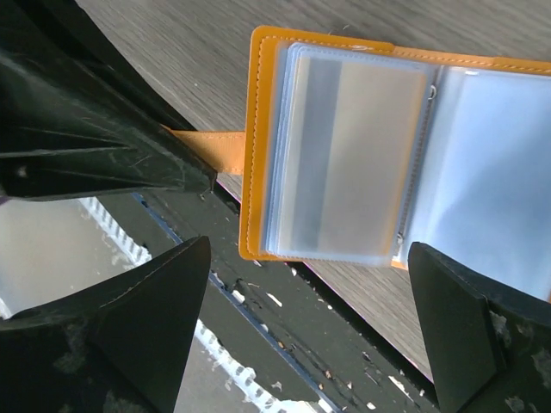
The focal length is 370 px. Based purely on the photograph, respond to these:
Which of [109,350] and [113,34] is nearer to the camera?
[109,350]

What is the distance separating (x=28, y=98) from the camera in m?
0.14

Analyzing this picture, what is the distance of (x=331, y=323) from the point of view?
22.6 centimetres

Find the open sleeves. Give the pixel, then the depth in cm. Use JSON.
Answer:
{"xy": [523, 163], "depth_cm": 13.4}

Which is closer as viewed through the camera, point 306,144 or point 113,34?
point 306,144

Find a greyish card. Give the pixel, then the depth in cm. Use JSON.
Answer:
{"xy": [350, 151], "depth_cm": 15.2}

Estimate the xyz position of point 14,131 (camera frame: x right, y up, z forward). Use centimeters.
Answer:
(-9.5, 2.8, 14.5)

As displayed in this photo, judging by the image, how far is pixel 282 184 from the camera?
6.26 inches

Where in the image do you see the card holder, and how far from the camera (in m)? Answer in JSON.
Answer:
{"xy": [432, 172], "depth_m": 0.156}

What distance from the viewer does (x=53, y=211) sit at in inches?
16.54

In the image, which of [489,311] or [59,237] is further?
[59,237]

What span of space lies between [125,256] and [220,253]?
0.410ft

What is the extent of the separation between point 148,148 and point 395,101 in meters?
0.10

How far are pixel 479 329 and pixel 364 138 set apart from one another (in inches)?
3.52

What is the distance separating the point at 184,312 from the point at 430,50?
14.4cm

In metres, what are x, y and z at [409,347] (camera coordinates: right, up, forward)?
(0.074, -0.077, 0.197)

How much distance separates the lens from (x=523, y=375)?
0.07 meters

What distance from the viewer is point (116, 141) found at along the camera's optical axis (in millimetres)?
149

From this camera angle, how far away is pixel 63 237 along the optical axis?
42.3 centimetres

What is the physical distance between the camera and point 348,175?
15.6cm
